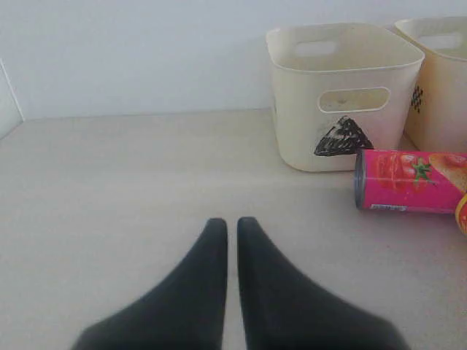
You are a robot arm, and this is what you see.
the pink tube seen at 408,181 depth along approach from fingertips: 22.9 cm.
sideways alignment to the pink tube seen at 408,181: Right 17.4 cm.
